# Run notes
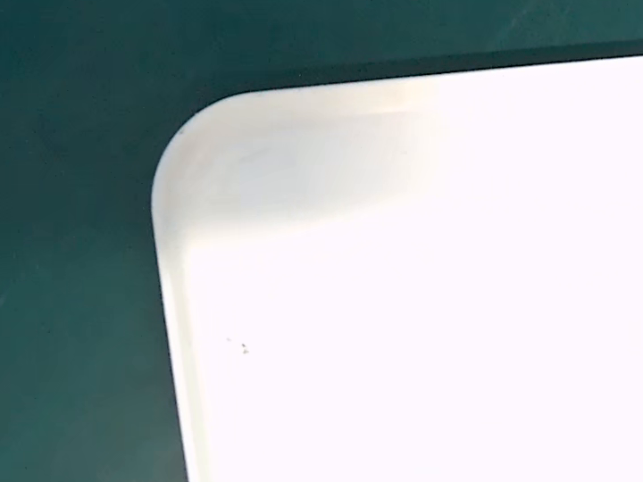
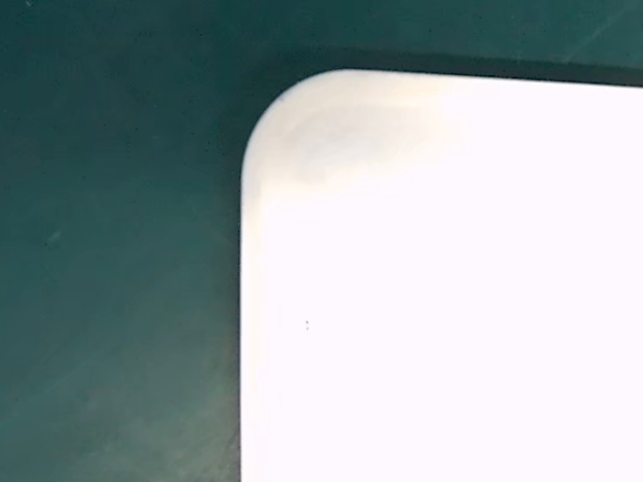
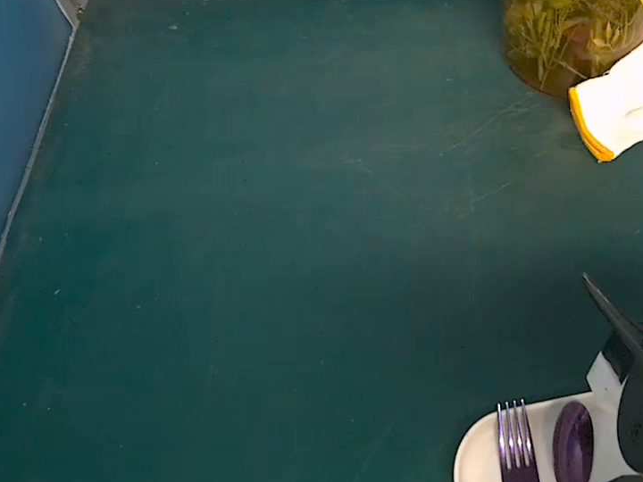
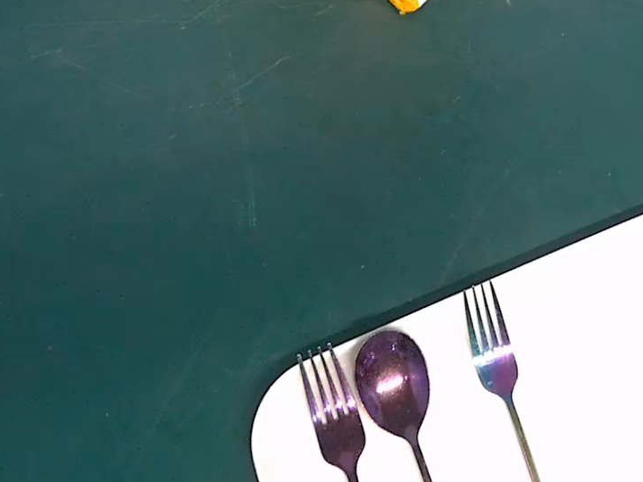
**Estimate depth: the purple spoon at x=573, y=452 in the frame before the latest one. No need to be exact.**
approx. 36 centimeters

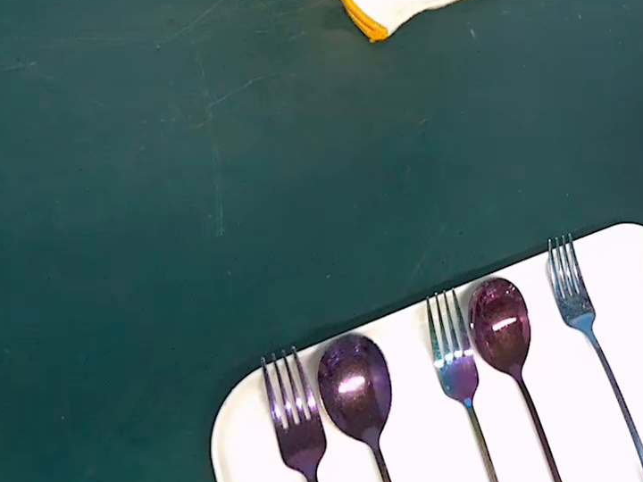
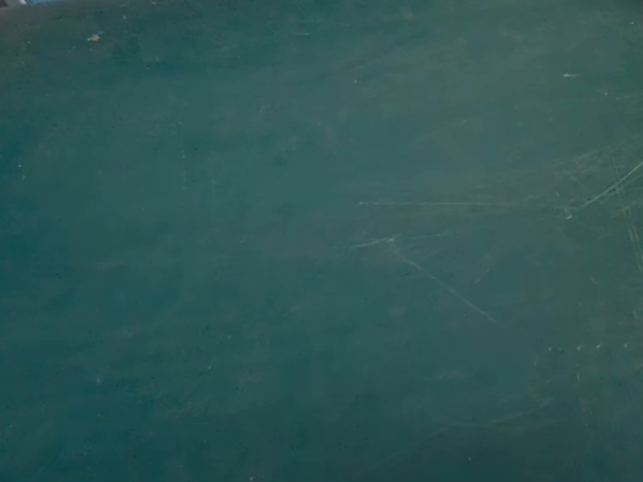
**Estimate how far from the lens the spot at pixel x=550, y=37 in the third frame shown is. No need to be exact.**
approx. 47 centimeters

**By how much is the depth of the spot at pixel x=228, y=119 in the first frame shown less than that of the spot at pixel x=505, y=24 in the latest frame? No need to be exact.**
6 centimeters

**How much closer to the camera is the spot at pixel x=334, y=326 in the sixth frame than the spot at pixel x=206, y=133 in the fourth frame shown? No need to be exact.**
17 centimeters

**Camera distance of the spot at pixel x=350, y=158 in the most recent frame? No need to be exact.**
approx. 26 centimeters

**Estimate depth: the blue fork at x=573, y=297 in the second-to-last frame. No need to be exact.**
approx. 37 centimeters

